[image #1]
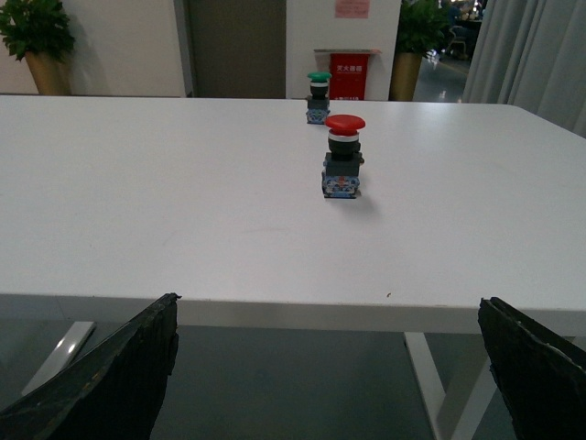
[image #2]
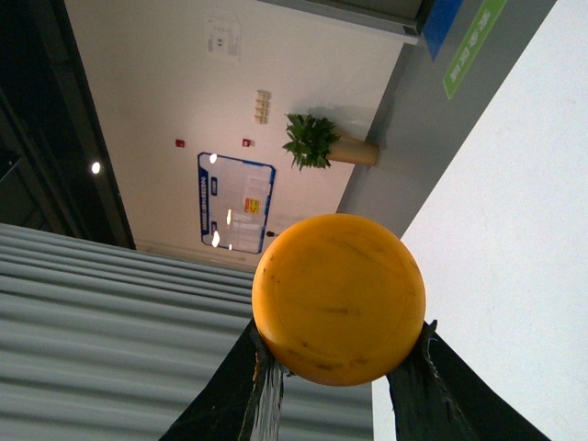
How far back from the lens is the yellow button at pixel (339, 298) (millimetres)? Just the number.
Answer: 76
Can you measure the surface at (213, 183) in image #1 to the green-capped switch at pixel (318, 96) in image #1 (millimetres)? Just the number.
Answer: 271
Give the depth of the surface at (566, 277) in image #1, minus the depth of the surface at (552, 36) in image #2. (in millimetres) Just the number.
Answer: -124
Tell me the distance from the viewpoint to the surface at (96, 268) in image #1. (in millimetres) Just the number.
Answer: 275
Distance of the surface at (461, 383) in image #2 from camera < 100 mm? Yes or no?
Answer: yes
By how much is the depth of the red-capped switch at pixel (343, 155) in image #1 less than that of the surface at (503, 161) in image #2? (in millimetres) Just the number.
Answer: 102
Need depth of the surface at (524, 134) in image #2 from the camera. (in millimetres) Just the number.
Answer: 419
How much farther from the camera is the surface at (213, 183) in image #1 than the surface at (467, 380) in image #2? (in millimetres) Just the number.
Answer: 334
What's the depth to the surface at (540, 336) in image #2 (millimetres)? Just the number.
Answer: 343
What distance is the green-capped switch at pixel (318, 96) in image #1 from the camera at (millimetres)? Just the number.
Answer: 580
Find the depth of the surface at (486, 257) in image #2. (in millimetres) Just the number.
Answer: 450
